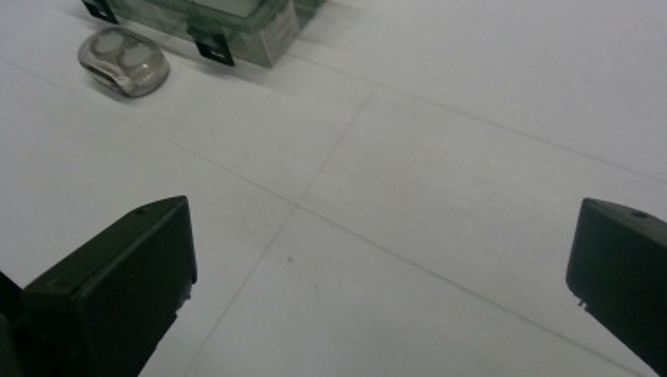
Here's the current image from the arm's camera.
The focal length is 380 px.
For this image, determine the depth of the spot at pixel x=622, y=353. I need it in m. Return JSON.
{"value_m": 0.152}
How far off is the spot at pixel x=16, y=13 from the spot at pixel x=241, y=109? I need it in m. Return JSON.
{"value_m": 0.250}
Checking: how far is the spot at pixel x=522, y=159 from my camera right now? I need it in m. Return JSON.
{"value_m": 0.198}
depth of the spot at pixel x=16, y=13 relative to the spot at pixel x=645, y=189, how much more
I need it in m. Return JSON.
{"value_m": 0.149}
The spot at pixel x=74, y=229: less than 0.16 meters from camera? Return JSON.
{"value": false}
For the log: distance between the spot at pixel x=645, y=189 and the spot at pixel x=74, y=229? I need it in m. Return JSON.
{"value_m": 0.305}
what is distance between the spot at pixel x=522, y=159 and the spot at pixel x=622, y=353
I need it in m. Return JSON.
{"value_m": 0.097}
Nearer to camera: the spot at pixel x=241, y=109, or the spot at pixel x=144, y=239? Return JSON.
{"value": "spot at pixel x=144, y=239"}
